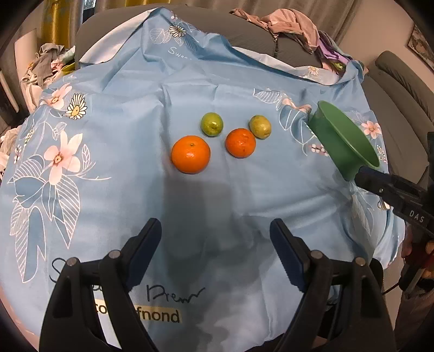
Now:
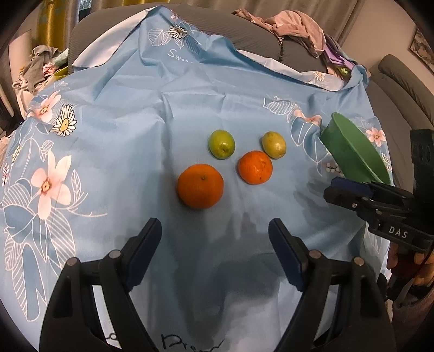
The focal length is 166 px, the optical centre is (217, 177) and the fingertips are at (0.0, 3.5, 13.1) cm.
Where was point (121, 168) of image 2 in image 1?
[125, 143]
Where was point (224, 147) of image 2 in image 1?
[213, 126]
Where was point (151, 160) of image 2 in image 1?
[151, 136]
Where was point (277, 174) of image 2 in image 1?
[261, 151]
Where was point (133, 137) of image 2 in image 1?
[136, 119]
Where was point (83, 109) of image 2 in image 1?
[93, 97]
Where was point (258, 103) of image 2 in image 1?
[248, 93]
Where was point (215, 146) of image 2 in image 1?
[205, 125]
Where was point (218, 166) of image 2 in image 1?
[208, 142]
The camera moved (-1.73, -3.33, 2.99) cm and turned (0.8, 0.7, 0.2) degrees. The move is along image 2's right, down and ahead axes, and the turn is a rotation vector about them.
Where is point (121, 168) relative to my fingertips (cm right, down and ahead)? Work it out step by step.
Match in image 1: (125, 143)
Lens distortion: too large to triangulate
Depth: about 16.9 cm
Right of the camera: about -11.2 cm
Down from the camera: about -1.0 cm
From the fingertips = (right, down, depth) - fingertips = (-11.2, -1.0, 16.9) - (0.0, 3.5, 13.1) = (-11.2, -4.5, 3.8) cm
Between the fingers? no
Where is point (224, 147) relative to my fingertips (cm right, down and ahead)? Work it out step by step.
Match in image 1: (213, 126)
Lens distortion: too large to triangulate
Depth: about 20.1 cm
Right of the camera = (x - centre x) * depth / focal length = (224 - 217) * 20.1 / 166 = 0.8 cm
Down from the camera = (y - centre y) * depth / focal length = (147 - 177) * 20.1 / 166 = -3.6 cm
From the fingertips = (right, down, depth) - fingertips = (0.8, -3.6, 20.1) - (0.0, 3.5, 13.1) = (0.8, -7.1, 7.0) cm
Between the fingers? no
